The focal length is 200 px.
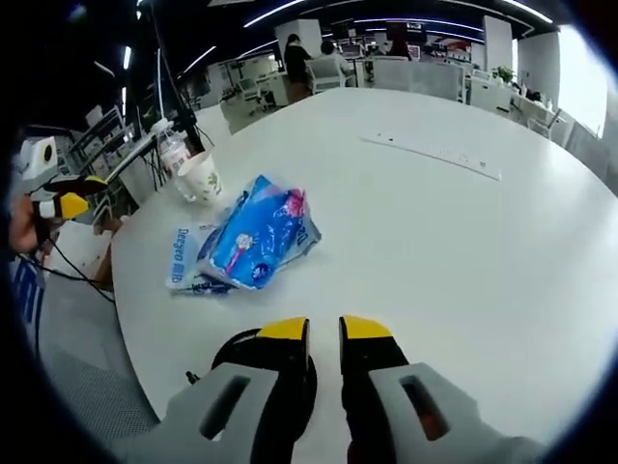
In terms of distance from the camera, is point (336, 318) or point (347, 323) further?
point (336, 318)

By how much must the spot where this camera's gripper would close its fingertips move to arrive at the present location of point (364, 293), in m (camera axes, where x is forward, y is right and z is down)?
(0.057, 0.033, 0.008)

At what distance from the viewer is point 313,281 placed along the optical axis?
203 mm

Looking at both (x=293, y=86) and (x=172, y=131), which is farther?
(x=293, y=86)

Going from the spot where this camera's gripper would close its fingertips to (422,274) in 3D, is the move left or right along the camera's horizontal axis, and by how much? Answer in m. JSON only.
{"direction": "right", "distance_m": 0.094}

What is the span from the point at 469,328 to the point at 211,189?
400 mm

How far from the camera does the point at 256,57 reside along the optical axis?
11.149 ft

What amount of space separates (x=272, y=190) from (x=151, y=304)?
0.811ft

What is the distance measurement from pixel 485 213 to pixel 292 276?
0.894ft

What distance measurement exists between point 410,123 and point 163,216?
0.639m

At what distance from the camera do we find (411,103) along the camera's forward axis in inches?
22.90

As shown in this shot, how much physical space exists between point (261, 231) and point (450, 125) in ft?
1.833

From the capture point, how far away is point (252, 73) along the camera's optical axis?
12.132 feet

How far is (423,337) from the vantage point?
0.142m

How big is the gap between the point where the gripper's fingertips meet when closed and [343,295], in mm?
61

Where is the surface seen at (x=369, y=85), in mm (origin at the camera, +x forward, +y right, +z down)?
(4142, 1287, -3549)

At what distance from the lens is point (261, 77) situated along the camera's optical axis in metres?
3.522

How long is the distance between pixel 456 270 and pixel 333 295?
0.437ft

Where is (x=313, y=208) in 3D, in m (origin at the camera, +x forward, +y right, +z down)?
(0.279, -0.007, -0.025)

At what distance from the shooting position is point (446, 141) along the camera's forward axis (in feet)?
1.194

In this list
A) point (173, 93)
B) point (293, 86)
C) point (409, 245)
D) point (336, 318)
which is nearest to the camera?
point (336, 318)

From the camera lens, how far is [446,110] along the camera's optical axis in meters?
0.524

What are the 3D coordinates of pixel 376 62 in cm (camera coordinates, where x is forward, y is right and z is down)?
(79.5, 30.8, -87.4)

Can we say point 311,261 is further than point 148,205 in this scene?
No

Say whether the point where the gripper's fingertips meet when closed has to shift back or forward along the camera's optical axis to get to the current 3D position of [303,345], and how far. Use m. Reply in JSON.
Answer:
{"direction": "back", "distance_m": 0.050}

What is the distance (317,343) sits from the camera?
0.521 ft

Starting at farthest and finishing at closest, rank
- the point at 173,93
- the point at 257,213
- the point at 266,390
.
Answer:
the point at 173,93
the point at 257,213
the point at 266,390
